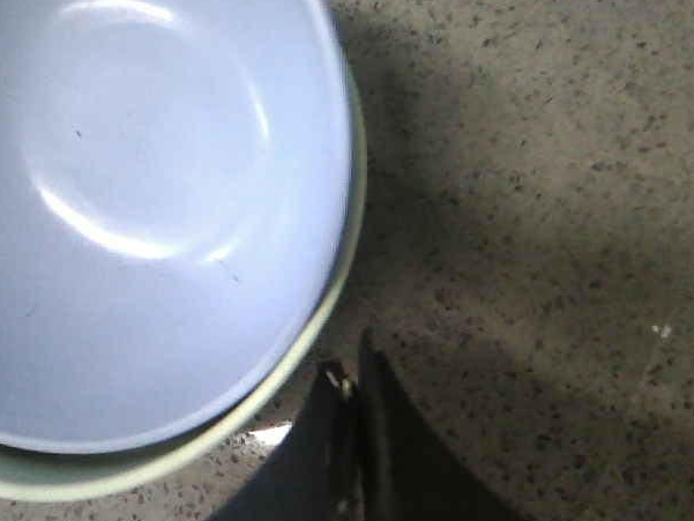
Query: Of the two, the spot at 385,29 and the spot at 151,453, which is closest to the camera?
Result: the spot at 151,453
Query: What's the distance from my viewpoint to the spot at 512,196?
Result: 16.5 cm
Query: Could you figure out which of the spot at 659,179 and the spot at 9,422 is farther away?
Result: the spot at 659,179
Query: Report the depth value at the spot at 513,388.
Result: 15.6 cm
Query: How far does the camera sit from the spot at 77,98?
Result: 15.6 cm
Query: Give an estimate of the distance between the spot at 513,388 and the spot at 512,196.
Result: 5.4 cm
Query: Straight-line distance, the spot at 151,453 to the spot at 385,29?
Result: 14.0 cm
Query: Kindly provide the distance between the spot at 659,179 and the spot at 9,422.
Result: 17.4 cm
